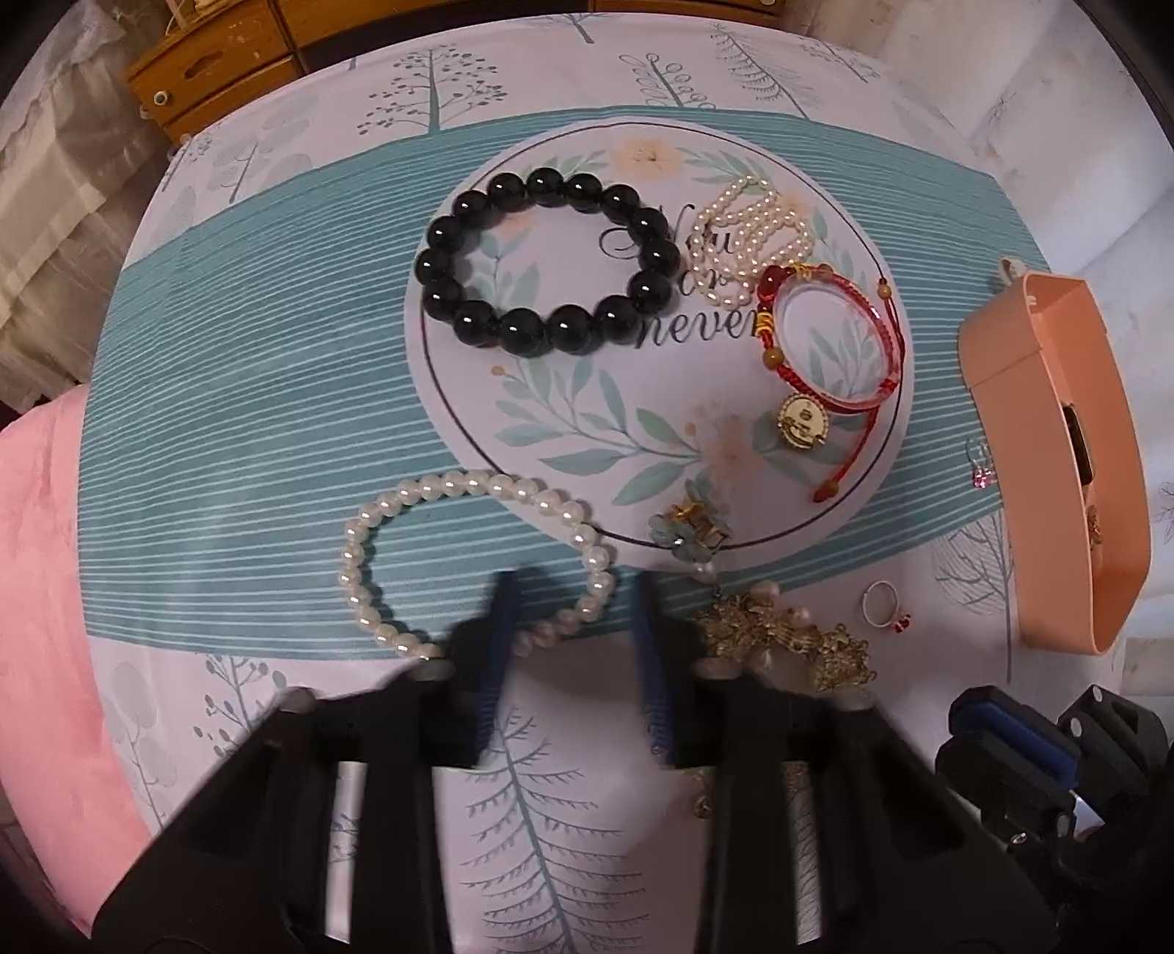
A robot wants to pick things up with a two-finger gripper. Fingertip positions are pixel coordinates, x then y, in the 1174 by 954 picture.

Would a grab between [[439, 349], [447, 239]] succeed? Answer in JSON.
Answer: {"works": false, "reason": "finger_hits_object"}

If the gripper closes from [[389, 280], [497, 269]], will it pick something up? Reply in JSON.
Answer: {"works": true}

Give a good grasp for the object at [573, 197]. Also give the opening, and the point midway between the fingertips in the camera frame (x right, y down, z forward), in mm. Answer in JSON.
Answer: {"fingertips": [[600, 252], [702, 250]], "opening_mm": 38, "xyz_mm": [28, -76, 150]}

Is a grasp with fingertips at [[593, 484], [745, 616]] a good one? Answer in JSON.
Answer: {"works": false, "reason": "slips"}

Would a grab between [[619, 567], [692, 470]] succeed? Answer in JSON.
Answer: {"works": false, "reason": "slips"}

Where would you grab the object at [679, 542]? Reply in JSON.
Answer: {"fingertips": [[666, 583], [726, 491]]}

